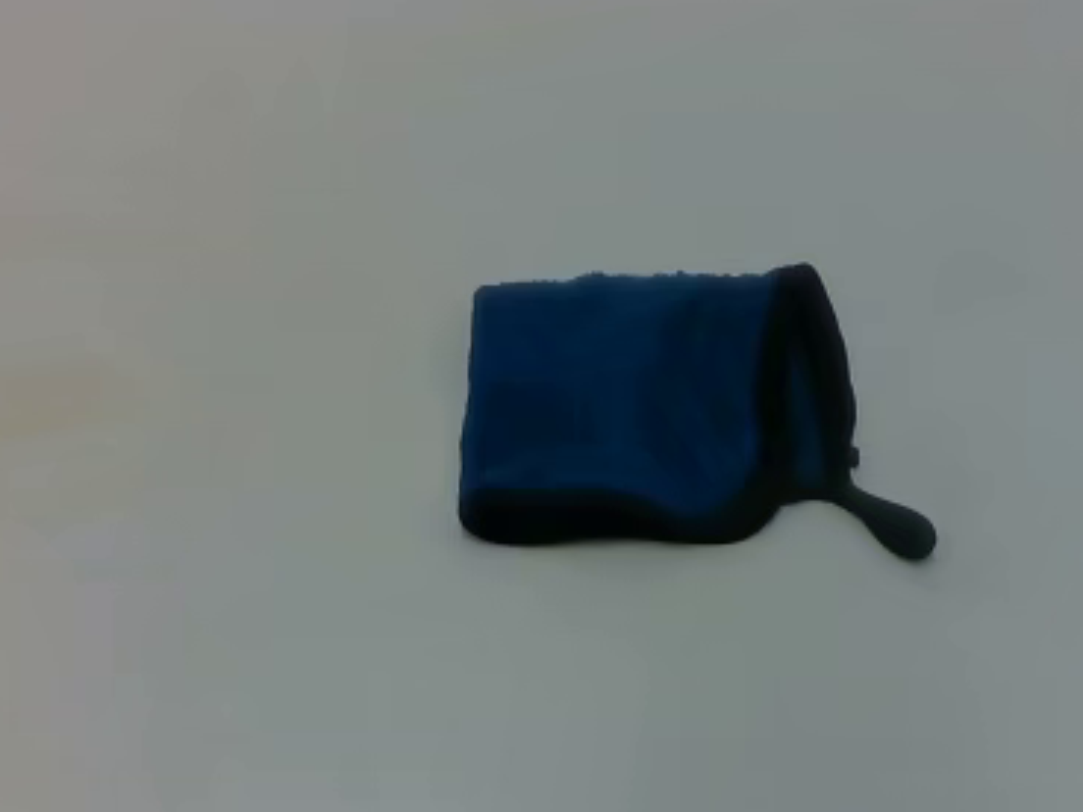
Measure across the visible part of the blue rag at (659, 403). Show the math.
Real span ~ 12.5 cm
Edge pixels: (469, 397), (854, 411)
Span in the image = sqrt((854 - 469)**2 + (411 - 397)**2) = 385 px
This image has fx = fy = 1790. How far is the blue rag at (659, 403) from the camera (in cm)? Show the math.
Distance = focal length * real span / span in the image = 1790 * 12.5 / 385 = 58.1 cm
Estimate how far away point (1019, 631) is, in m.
0.543
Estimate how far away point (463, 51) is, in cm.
69.8
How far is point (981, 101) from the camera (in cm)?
67.7
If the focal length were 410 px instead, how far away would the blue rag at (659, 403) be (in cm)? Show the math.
Distance = focal length * real span / span in the image = 410 * 12.5 / 385 = 13.3 cm
